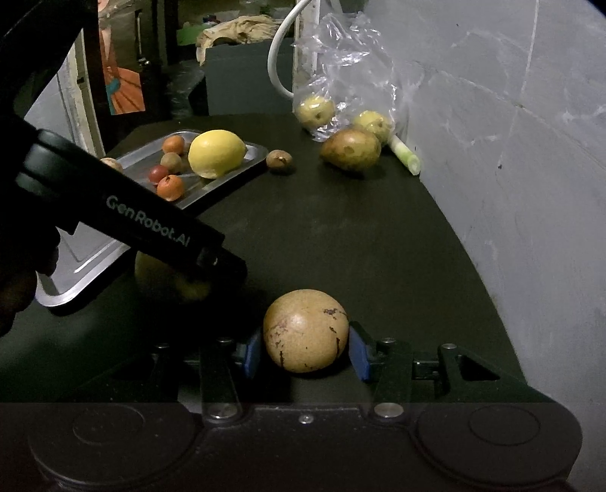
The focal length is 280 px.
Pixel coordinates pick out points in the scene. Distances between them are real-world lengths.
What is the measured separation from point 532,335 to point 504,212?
99 mm

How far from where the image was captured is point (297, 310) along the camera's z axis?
130mm

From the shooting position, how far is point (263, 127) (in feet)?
1.409

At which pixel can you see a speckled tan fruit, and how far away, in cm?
[306, 330], 12.5 cm

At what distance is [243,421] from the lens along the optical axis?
2.04 inches

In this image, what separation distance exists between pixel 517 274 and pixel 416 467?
197 millimetres

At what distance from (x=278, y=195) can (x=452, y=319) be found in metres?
0.201

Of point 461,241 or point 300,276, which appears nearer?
point 300,276

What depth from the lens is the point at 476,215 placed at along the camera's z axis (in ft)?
0.738

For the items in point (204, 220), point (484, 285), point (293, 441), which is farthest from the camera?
point (204, 220)

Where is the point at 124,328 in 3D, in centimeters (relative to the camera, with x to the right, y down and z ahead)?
(-12.8, 4.8, 16.5)

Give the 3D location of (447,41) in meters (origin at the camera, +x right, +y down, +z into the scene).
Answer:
(0.154, -0.241, 0.210)

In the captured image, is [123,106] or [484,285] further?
[123,106]

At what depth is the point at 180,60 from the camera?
1412 millimetres

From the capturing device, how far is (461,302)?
0.197m

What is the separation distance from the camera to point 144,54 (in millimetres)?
1050

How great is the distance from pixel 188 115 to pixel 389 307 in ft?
5.714

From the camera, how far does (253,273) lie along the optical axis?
8.24 inches
